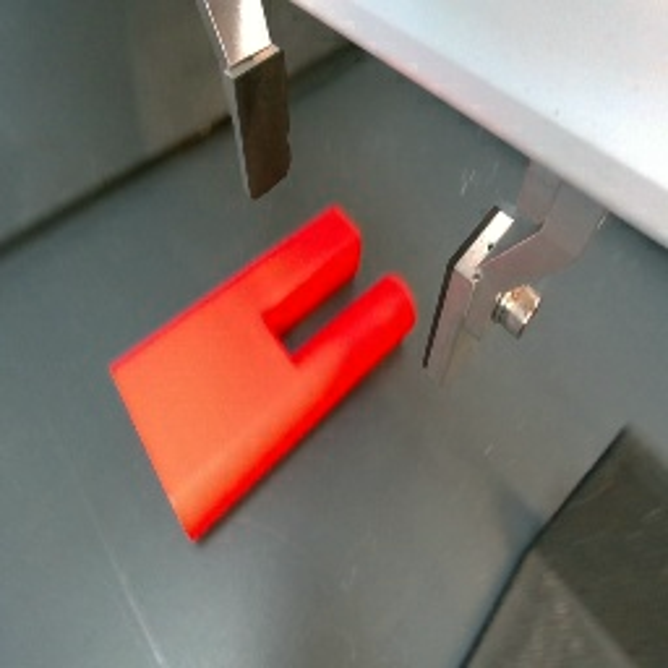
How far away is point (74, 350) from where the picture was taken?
161mm

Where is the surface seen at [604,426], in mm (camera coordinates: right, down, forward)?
(110, 28, 160)

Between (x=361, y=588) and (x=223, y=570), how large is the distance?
4.5cm

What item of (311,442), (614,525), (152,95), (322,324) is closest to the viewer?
(614,525)

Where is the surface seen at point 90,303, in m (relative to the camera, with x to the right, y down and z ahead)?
(-0.100, -0.010, 0.171)

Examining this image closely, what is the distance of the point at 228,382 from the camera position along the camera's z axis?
13.7 centimetres

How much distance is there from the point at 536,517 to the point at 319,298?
101mm

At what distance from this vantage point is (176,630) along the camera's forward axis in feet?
0.401

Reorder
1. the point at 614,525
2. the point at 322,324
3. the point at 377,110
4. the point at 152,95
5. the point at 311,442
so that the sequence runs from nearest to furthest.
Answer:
1. the point at 614,525
2. the point at 311,442
3. the point at 322,324
4. the point at 152,95
5. the point at 377,110

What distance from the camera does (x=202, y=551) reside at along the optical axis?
0.433 feet

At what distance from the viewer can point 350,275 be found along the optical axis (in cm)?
17.8

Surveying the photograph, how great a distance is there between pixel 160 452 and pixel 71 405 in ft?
0.169

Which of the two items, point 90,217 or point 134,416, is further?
point 90,217

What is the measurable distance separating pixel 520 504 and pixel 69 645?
0.149m

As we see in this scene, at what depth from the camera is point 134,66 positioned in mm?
192

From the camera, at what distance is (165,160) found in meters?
0.211

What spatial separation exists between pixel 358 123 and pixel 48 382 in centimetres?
18.2

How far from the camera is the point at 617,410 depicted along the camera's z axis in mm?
163

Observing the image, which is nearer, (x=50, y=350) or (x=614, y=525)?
(x=614, y=525)

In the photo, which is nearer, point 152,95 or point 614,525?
point 614,525

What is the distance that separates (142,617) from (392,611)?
0.253 ft

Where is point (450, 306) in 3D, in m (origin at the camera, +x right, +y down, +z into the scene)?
(0.037, -0.006, 0.122)

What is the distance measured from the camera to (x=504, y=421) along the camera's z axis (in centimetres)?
15.8
